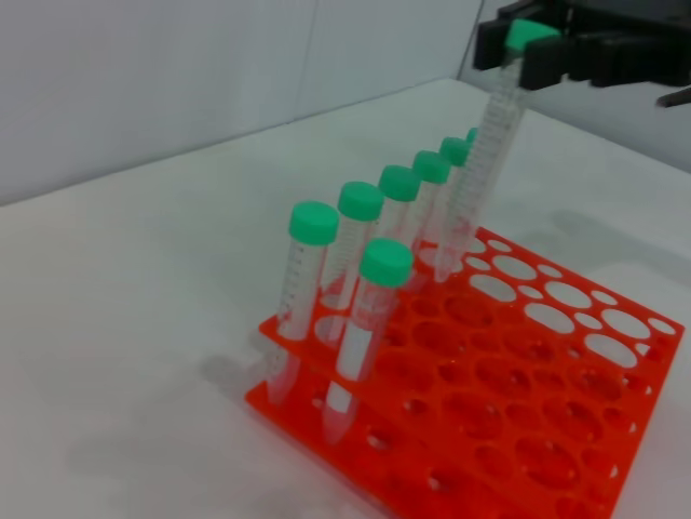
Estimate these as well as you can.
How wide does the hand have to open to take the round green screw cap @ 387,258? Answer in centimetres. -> 1.9cm
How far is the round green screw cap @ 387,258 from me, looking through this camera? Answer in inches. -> 10.0in from the camera.
